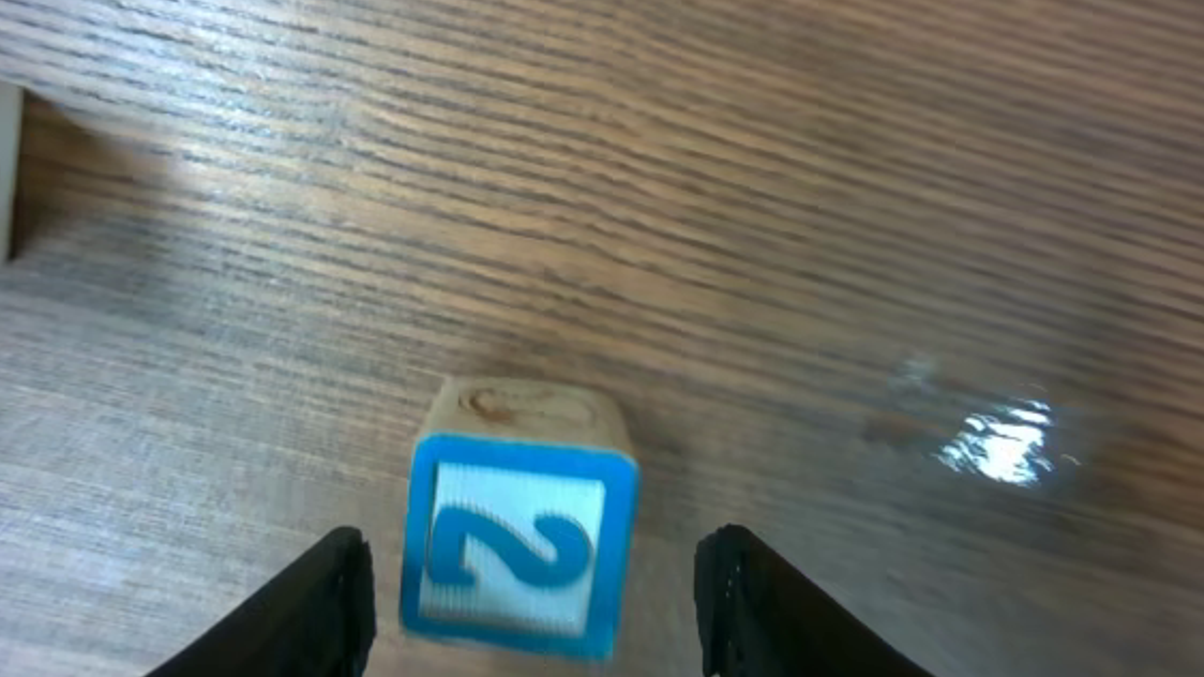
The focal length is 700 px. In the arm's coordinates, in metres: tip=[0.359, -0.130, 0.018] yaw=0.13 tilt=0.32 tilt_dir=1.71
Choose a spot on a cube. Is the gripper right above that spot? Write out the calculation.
Cube: at (523, 465)
Spot straight below the gripper: (539, 565)
Error right in the picture ≈ -0.002 m
Error up in the picture ≈ 0.015 m
Picture right, in the arm's axes = (cos(yaw), sin(yaw)) = (cos(0.13), sin(0.13)) = (0.992, 0.130)
Picture up, in the arm's axes = (-sin(yaw), cos(yaw)) = (-0.130, 0.992)
Move = error right * picture right + error up * picture up = -0.002 * (0.992, 0.130) + 0.015 * (-0.130, 0.992) = (-0.004, 0.015) m
Goal = tip + move = (0.359, -0.130) + (-0.004, 0.015) = (0.355, -0.115) m
Distance to move = sqrt((-0.004)^2 + 0.015^2) = 0.016 m
Lined up (within 0.02 m)? 0.016 < 0.02, so yes
